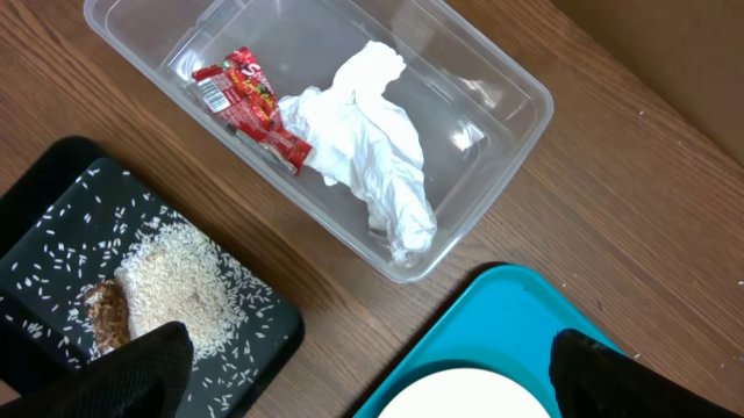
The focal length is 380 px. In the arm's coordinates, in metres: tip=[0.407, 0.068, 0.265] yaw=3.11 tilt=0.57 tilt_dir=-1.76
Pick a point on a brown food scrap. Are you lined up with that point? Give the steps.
Brown food scrap: at (107, 311)
Going straight down, the gripper lands at: (343, 275)
Error right in the picture ≈ -0.203 m
Error up in the picture ≈ -0.031 m
Picture right, in the arm's axes = (cos(yaw), sin(yaw)) = (cos(3.11), sin(3.11)) = (-1.000, 0.032)
Picture up, in the arm's axes = (-sin(yaw), cos(yaw)) = (-0.032, -1.000)
Move = error right × picture right + error up × picture up = -0.203 × (-1.000, 0.032) + (-0.031) × (-0.032, -1.000) = (0.204, 0.025) m
Target = tip + move = (0.407, 0.068) + (0.204, 0.025) = (0.611, 0.093) m
Distance to move = √(0.204² + 0.025²) = 0.206 m
Lined up (within 0.02 m)? 0.206 ≥ 0.02, so no
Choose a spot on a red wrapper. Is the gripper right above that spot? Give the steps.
Red wrapper: at (234, 86)
Going straight down, the gripper lands at: (343, 275)
Error right in the picture ≈ -0.105 m
Error up in the picture ≈ 0.174 m
Picture right, in the arm's axes = (cos(yaw), sin(yaw)) = (cos(3.11), sin(3.11)) = (-1.000, 0.032)
Picture up, in the arm's axes = (-sin(yaw), cos(yaw)) = (-0.032, -1.000)
Move = error right × picture right + error up × picture up = -0.105 × (-1.000, 0.032) + 0.174 × (-0.032, -1.000) = (0.099, -0.177) m
Target = tip + move = (0.407, 0.068) + (0.099, -0.177) = (0.506, -0.109) m
Distance to move = √(0.099² + (-0.177)²) = 0.203 m
Lined up (within 0.02 m)? 0.203 ≥ 0.02, so no
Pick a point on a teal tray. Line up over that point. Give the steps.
Teal tray: at (500, 325)
Going straight down, the gripper lands at: (343, 275)
Error right in the picture ≈ 0.156 m
Error up in the picture ≈ -0.048 m
Picture right, in the arm's axes = (cos(yaw), sin(yaw)) = (cos(3.11), sin(3.11)) = (-1.000, 0.032)
Picture up, in the arm's axes = (-sin(yaw), cos(yaw)) = (-0.032, -1.000)
Move = error right × picture right + error up × picture up = 0.156 × (-1.000, 0.032) + (-0.048) × (-0.032, -1.000) = (-0.154, 0.053) m
Target = tip + move = (0.407, 0.068) + (-0.154, 0.053) = (0.253, 0.121) m
Distance to move = √((-0.154)² + 0.053²) = 0.163 m
Lined up before moving (within 0.02 m)? 0.163 ≥ 0.02, so no
